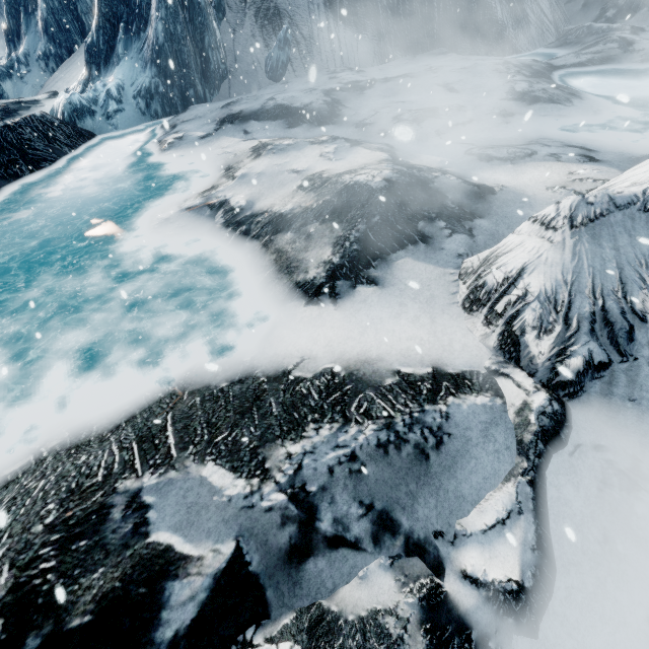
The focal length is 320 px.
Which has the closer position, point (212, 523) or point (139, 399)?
point (212, 523)

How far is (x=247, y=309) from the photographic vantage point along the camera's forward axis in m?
5.26

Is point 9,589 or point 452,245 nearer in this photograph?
point 9,589

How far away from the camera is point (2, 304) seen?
6262 millimetres

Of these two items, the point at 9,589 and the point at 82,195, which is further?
the point at 82,195

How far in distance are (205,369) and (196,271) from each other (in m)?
2.71

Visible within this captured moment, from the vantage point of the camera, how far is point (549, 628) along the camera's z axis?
237 centimetres

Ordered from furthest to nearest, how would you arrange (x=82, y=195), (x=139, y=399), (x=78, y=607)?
1. (x=82, y=195)
2. (x=139, y=399)
3. (x=78, y=607)

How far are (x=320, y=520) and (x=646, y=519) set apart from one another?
9.17 ft

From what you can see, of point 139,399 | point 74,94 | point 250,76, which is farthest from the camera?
point 250,76

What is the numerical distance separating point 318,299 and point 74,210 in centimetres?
880

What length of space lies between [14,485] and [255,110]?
13.3m

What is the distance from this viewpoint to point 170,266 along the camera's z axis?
648 centimetres

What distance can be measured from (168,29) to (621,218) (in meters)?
19.6

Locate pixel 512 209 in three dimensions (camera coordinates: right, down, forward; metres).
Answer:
(3.41, -2.09, 5.89)

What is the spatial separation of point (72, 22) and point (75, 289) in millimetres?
27932

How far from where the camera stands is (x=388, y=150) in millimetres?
8539

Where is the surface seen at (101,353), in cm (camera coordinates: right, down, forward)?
(-346, 45, 504)

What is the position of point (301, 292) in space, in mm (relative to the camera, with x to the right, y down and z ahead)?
(-361, -505, 5129)

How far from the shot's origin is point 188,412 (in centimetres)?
356

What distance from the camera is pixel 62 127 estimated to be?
42.3 feet

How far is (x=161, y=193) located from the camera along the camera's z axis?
9.15 meters

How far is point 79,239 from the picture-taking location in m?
7.93
